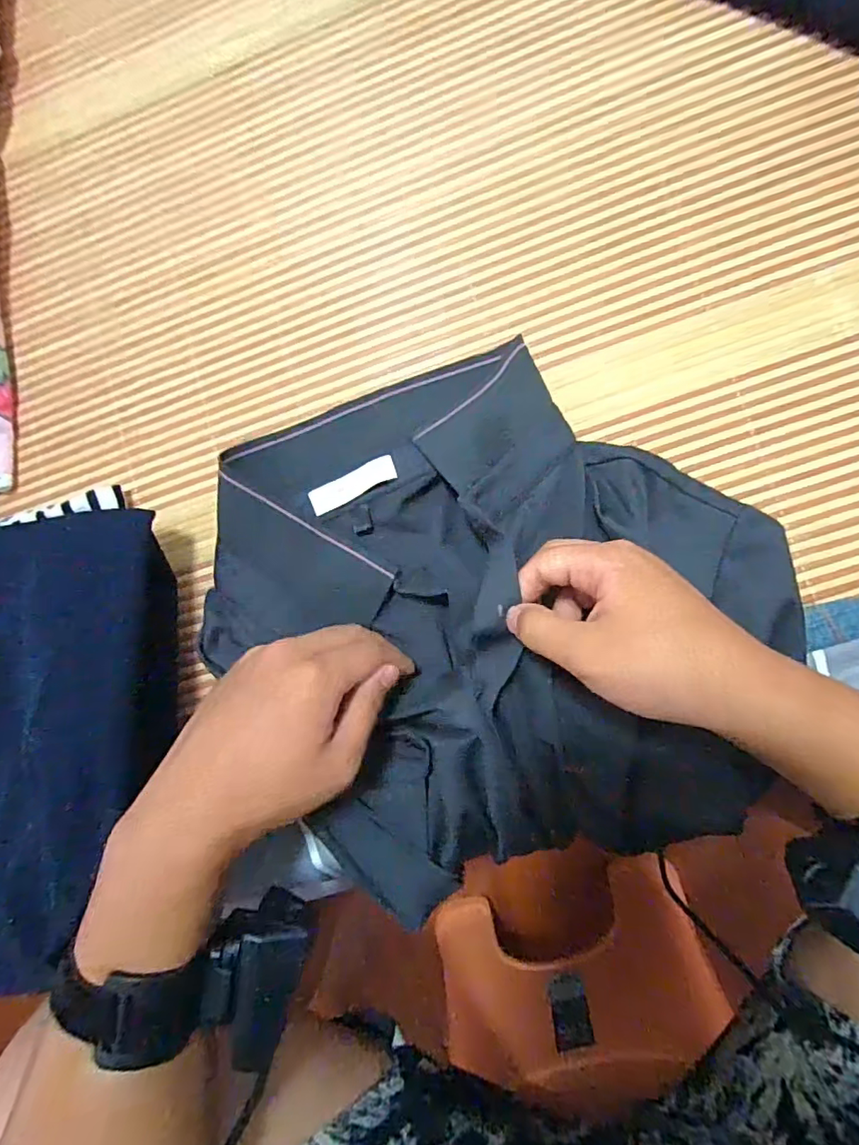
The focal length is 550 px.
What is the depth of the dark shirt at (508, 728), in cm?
32.3
